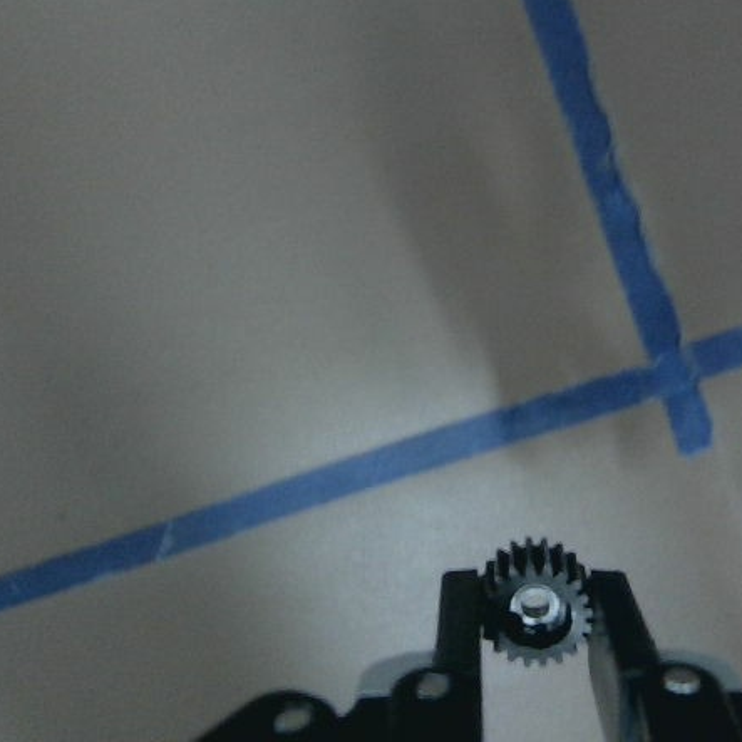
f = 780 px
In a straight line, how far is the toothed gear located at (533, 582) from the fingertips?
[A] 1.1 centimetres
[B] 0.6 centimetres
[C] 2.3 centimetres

[C]

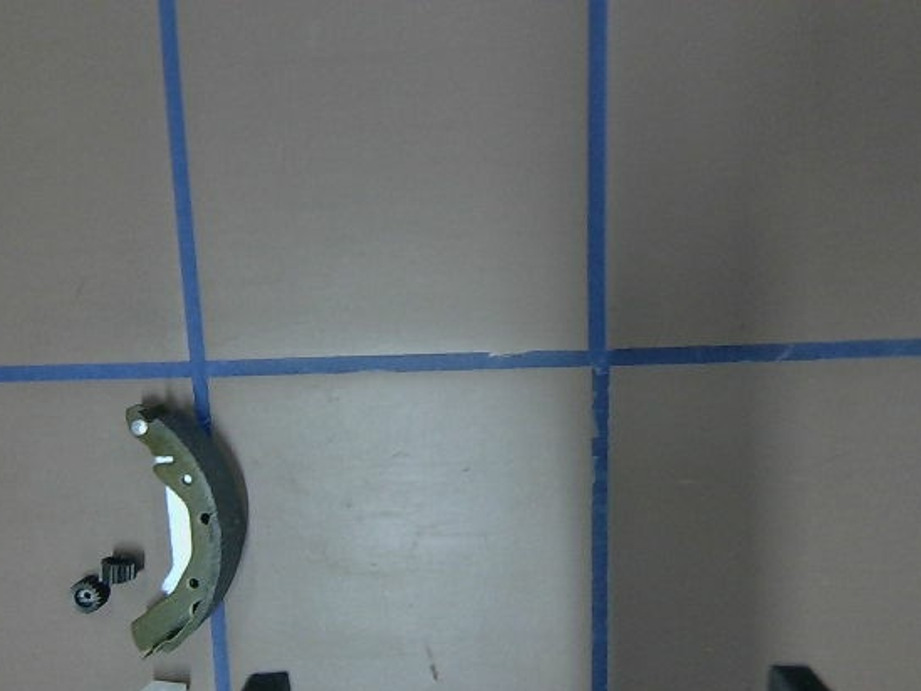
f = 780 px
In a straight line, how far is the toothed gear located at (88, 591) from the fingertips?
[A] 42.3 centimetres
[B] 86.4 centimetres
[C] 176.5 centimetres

[A]

